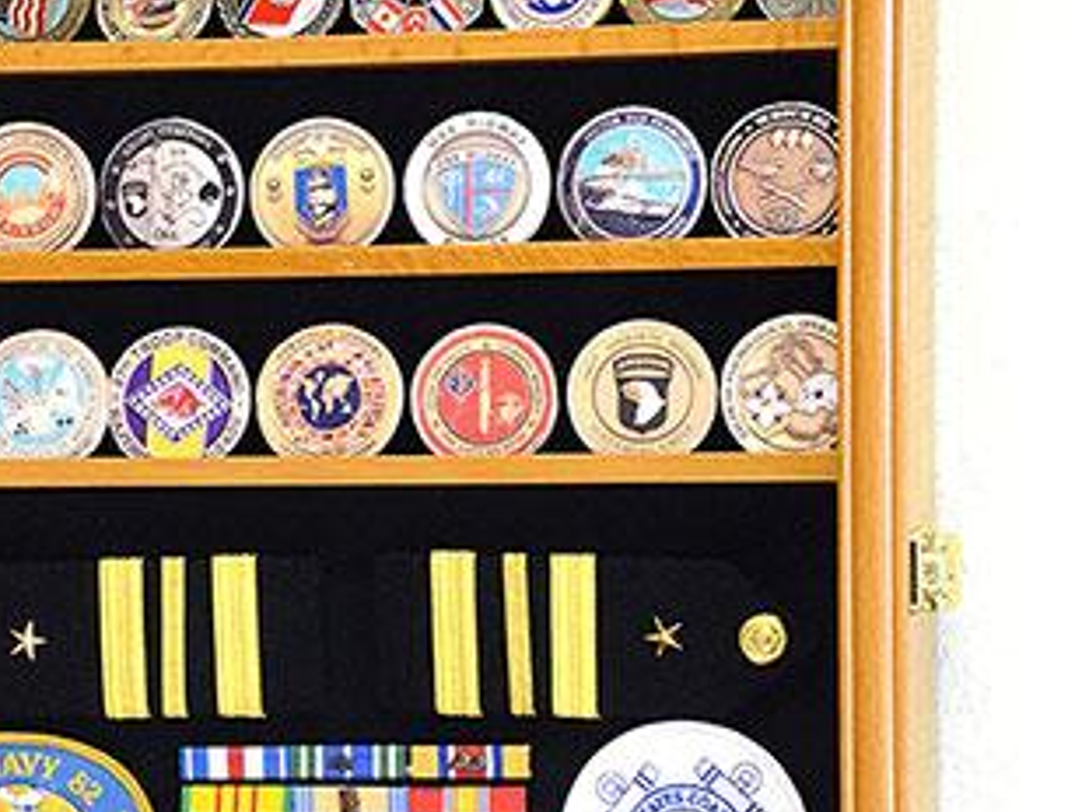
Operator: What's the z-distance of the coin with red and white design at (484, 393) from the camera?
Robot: 140.4 centimetres
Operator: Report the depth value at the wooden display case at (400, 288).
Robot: 140.9 centimetres
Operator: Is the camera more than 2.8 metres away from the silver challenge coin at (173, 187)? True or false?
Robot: False
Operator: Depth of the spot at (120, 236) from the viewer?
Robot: 142.3 centimetres
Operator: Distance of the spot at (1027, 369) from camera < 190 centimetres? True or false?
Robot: True
